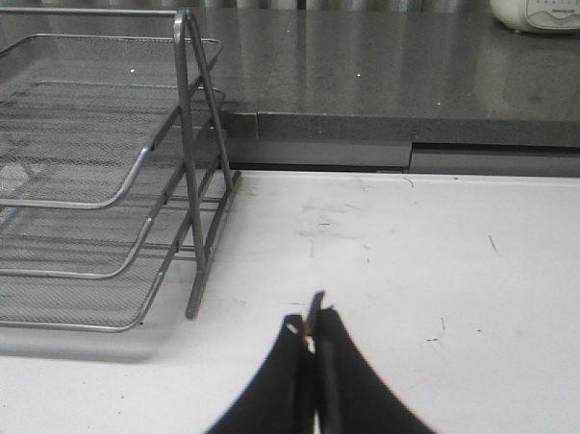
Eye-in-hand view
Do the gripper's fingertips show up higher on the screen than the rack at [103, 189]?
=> No.
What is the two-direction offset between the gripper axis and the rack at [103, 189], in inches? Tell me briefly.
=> It's 6.7 in to the left and 1.7 in down.
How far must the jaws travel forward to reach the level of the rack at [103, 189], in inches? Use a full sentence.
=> Counting only the direction the gripper points, the rack at [103, 189] is ahead of the jaw tips by 10.7 in.
